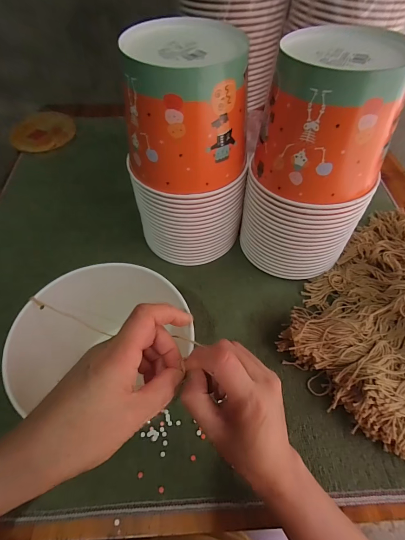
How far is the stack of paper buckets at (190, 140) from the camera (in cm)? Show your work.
Edges: (182, 15), (182, 265)
True size ≈ 34.3 cm
Apparent size = 265 - 15 = 250 px
Focal length ≈ 290 px
Depth = focal length × true size / apparent size = 290 × 34.3 / 250 = 39.8 cm
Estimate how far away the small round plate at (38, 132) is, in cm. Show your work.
Edges: (10, 136), (75, 128)
True size ≈ 15.1 cm
Apparent size = √((75 - 10)² + (136 - 128)²) = 65 px
Depth = focal length × true size / apparent size = 290 × 15.1 / 65 = 67.4 cm
